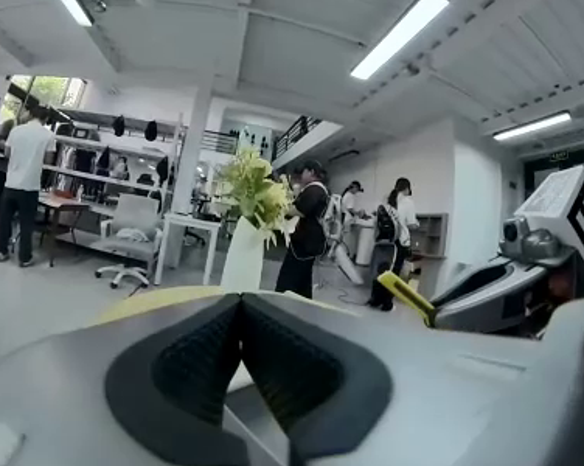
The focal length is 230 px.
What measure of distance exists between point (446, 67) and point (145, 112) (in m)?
5.51

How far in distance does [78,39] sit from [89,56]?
20.46 inches

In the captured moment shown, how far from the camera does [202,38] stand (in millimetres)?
2174

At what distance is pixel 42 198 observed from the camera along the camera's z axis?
5.579 ft

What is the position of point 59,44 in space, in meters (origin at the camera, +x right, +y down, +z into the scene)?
(-3.555, -2.821, 1.749)

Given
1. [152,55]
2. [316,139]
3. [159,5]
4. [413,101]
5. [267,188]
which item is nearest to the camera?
[267,188]

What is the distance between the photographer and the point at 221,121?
4933mm

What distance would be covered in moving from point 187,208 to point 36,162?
2002 mm

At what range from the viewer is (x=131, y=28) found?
1.82 metres

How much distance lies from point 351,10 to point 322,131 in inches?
129.35

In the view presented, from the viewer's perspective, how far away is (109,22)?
162.5 centimetres

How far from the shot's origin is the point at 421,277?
13.089ft

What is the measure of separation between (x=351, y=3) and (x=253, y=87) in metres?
2.15

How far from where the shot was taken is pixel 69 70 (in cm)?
231.9

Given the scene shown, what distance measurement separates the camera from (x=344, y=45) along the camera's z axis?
2280 mm

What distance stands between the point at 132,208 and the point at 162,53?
2.42 metres

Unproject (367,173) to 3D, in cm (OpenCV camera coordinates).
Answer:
(184.6, -138.3, 554.5)

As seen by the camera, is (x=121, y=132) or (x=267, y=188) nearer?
(x=267, y=188)

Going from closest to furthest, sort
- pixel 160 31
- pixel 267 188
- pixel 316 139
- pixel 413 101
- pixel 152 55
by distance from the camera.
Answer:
pixel 267 188
pixel 160 31
pixel 152 55
pixel 413 101
pixel 316 139

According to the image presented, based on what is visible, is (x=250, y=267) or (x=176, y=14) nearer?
(x=250, y=267)

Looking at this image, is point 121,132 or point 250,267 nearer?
point 250,267

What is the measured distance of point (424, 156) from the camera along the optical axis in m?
4.06

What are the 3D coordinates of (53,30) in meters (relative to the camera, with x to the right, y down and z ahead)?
(-3.311, -2.758, 1.425)
